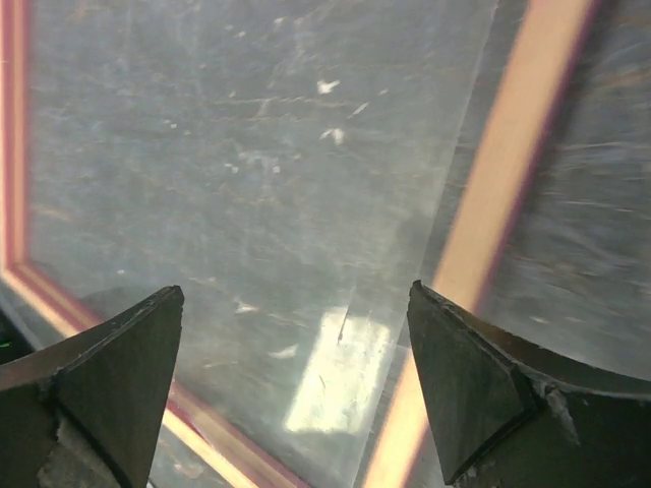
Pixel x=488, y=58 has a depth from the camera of eighteen centimetres.
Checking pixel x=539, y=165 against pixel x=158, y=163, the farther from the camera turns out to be pixel x=158, y=163.
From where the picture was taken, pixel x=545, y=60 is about sixteen centimetres away.
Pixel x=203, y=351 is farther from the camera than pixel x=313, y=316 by six centimetres.
